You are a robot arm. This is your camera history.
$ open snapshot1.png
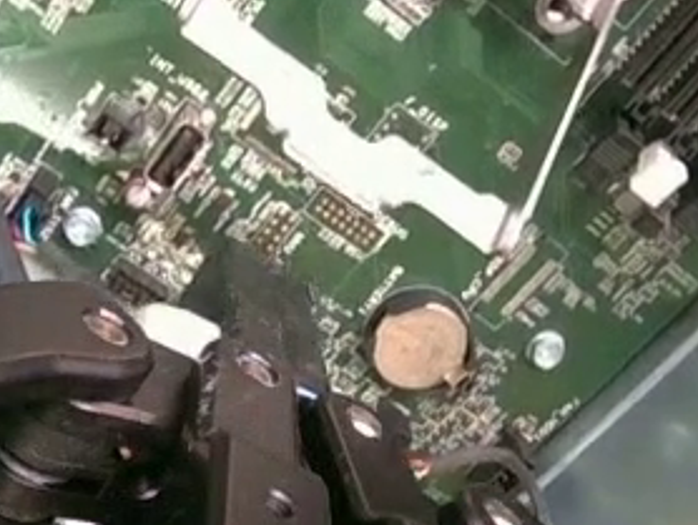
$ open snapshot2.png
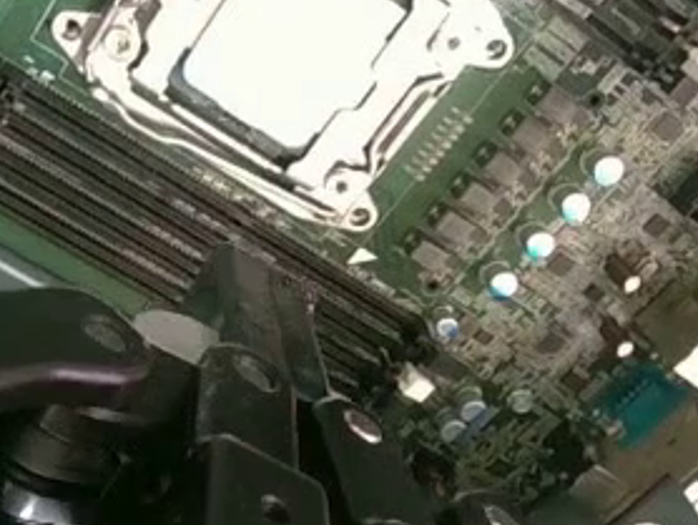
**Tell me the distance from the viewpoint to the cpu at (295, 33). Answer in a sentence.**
I'd say 25.7 centimeters.

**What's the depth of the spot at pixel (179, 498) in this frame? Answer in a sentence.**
That's 10.0 centimeters.

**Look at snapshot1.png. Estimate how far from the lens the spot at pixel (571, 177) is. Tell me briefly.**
Maybe 21.0 centimeters.

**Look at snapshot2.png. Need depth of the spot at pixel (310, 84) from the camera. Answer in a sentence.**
The depth is 26.3 centimeters.

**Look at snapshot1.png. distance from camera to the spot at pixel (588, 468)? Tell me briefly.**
22.4 centimeters.

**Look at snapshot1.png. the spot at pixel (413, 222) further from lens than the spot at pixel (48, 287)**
Yes.

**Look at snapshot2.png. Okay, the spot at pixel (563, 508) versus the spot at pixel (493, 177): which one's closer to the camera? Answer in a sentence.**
The spot at pixel (493, 177) is nearer.

